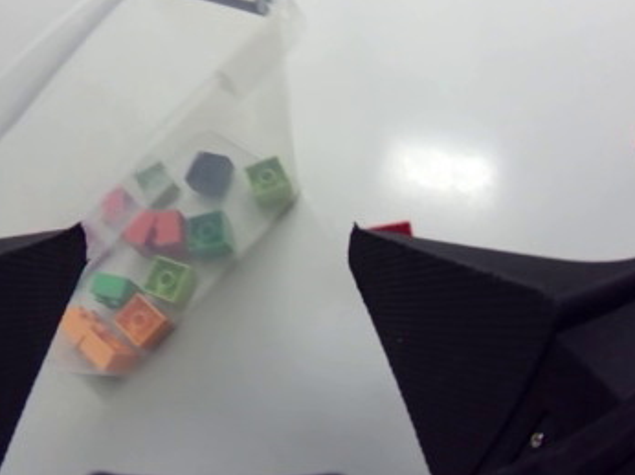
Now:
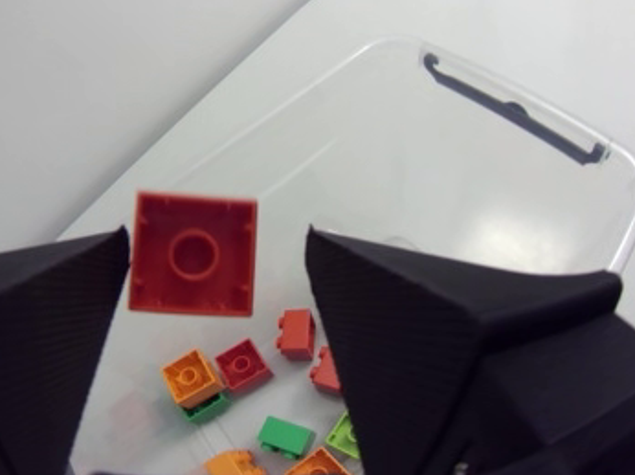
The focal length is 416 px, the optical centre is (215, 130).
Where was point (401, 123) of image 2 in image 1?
[156, 29]
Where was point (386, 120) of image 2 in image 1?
[142, 28]
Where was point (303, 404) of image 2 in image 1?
[133, 268]
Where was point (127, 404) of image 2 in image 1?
hidden
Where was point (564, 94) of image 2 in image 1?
out of view
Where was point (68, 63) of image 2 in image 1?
out of view
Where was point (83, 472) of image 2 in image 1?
out of view
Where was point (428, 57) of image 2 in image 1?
out of view
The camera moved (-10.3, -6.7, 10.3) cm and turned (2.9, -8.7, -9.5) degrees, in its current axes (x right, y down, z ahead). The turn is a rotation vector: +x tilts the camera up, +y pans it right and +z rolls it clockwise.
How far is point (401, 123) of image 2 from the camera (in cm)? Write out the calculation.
Same point in image 1: (156, 29)
Lens distortion: too large to triangulate
Estimated depth ≈ 24.8 cm
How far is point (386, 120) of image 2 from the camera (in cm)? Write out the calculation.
Same point in image 1: (142, 28)
Lens distortion: too large to triangulate
Estimated depth ≈ 24.6 cm
